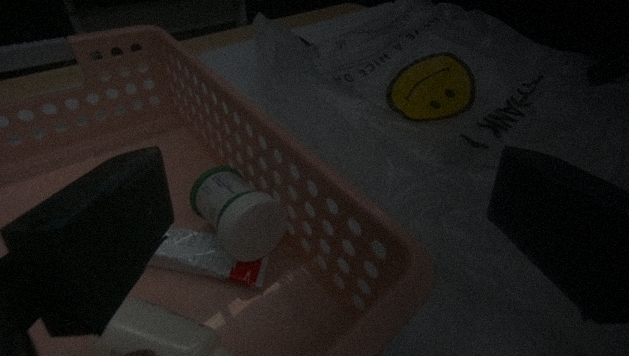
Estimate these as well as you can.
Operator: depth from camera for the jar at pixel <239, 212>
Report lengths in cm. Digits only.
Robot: 17.3
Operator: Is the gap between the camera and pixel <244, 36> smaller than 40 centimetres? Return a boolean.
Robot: false
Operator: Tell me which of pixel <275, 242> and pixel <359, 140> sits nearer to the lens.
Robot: pixel <275, 242>
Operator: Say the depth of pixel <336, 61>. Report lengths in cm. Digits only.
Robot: 40.6
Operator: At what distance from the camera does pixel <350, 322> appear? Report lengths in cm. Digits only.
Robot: 17.9
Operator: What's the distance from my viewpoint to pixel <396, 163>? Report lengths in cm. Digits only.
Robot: 27.8
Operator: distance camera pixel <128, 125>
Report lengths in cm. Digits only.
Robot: 28.9
